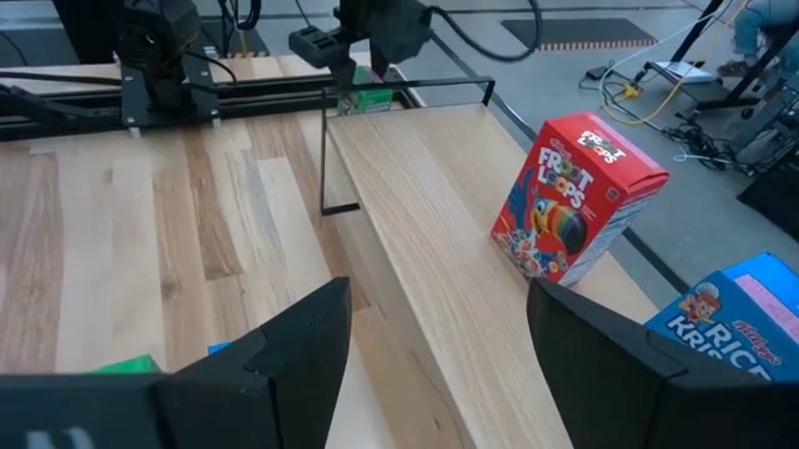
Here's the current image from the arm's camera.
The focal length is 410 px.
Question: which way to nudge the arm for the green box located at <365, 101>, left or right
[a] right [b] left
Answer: [b] left

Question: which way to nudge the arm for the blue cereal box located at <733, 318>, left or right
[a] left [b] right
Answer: [b] right

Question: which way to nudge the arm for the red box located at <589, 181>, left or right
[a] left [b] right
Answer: [b] right

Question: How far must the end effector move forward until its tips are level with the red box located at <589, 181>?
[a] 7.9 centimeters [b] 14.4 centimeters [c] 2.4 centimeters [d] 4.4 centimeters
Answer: [b] 14.4 centimeters

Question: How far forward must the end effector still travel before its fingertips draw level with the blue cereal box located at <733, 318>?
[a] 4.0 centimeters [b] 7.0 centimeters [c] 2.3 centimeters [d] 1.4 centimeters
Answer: [b] 7.0 centimeters

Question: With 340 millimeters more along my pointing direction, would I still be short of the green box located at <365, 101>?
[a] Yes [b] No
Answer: [a] Yes

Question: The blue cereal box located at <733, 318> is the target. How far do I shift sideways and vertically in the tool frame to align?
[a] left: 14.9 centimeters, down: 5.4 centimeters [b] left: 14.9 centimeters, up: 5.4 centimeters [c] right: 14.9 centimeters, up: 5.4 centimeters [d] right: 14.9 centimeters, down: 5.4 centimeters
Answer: [d] right: 14.9 centimeters, down: 5.4 centimeters

